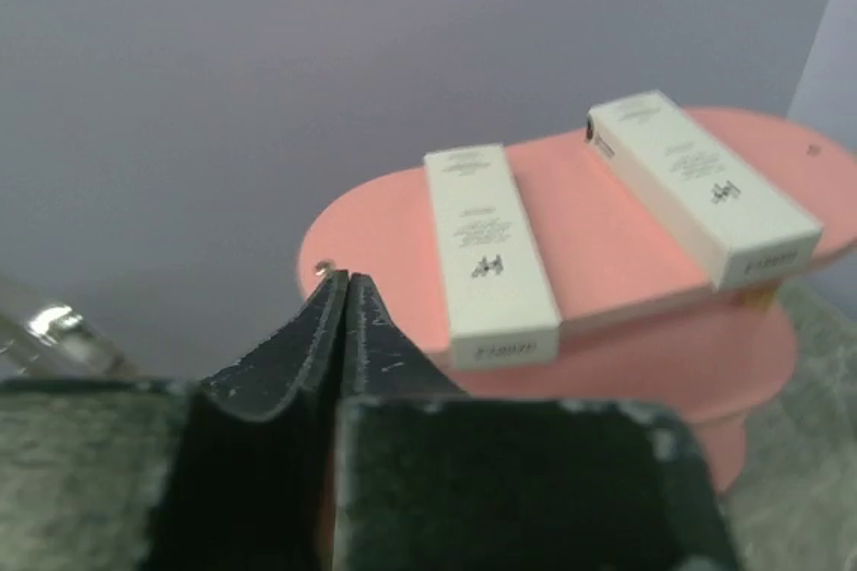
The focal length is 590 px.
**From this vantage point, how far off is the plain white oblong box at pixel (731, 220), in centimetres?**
I'd say 33.5 centimetres.

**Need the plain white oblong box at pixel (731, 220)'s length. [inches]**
Best guess, 6.8 inches.

